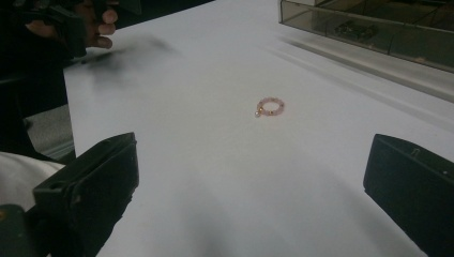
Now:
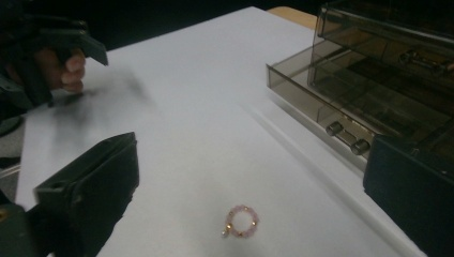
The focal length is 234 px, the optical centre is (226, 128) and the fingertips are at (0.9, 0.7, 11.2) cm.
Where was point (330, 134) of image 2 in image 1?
[337, 36]
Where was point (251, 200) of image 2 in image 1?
[276, 95]
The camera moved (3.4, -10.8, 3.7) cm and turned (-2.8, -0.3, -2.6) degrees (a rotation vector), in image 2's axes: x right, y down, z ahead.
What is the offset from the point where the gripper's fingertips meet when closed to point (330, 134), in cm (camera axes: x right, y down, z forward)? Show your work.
Same point in image 1: (337, 36)
Lens distortion: small
Without the rotation = (337, 36) rotated by (2.8, 0.3, 2.6) degrees = (345, 28)
Parallax in y = 28 − 134 = -106 px
Pixels from centre = 28 − 128 = -100 px
Depth = (focal length × move down − pixels from centre × move ahead) ÷ parallax = (234 × (-10.8) − (-100) × 3.7) ÷ (-106) = (-2527.2 − (-370)) ÷ (-106) = -2157.2 ÷ (-106) = 20.4 cm
Right of the camera = (x − centre x) × depth ÷ focal length = (330 − 226) × 20.4 ÷ 234 = 9.1 cm
Down from the camera = (y − centre y) × depth ÷ focal length = (134 − 128) × 20.4 ÷ 234 = 0.5 cm
From the fingertips = (right, down, depth) − fingertips = (9.1, 0.5, 20.4) − (0.9, 0.7, 11.2) = (8.2, -0.2, 9.2) cm
Between the fingers? no
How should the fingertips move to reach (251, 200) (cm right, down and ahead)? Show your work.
Same point in image 1: (276, 95)
Lens distortion: small
Without the rotation = (276, 95) rotated by (2.8, 0.3, 2.6) degrees = (279, 86)
Parallax in y = 86 − 200 = -114 px
Pixels from centre = 86 − 128 = -42 px
Depth = (focal length × move down − pixels from centre × move ahead) ÷ parallax = (234 × (-10.8) − (-42) × 3.7) ÷ (-114) = (-2527.2 − (-155.4)) ÷ (-114) = -2371.8 ÷ (-114) = 20.8 cm
Right of the camera = (x − centre x) × depth ÷ focal length = (251 − 226) × 20.8 ÷ 234 = 2.2 cm
Down from the camera = (y − centre y) × depth ÷ focal length = (200 − 128) × 20.8 ÷ 234 = 6.4 cm
From the fingertips = (right, down, depth) − fingertips = (2.2, 6.4, 20.8) − (0.9, 0.7, 11.2) = (1.3, 5.7, 9.6) cm
Between the fingers? no
